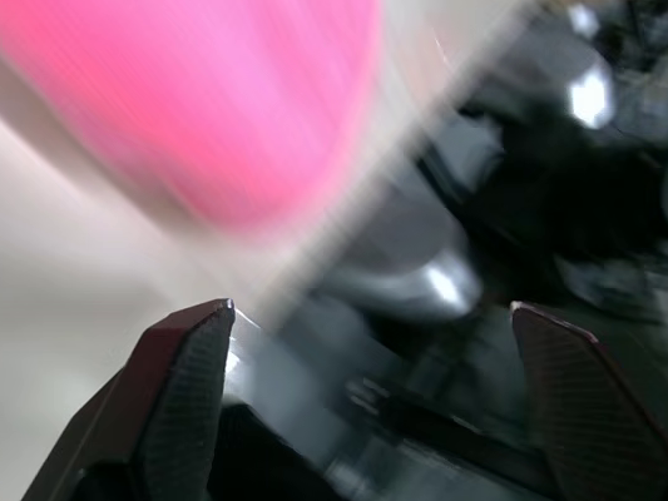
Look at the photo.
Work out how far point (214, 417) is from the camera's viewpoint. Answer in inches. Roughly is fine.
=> 3 inches
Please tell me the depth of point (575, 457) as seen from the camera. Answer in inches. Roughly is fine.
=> 3 inches
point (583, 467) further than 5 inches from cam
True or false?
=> false
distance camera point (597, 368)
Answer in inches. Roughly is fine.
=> 3 inches
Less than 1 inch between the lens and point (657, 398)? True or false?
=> false
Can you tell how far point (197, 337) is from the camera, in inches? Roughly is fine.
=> 3 inches
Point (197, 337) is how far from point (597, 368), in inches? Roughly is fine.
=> 2 inches
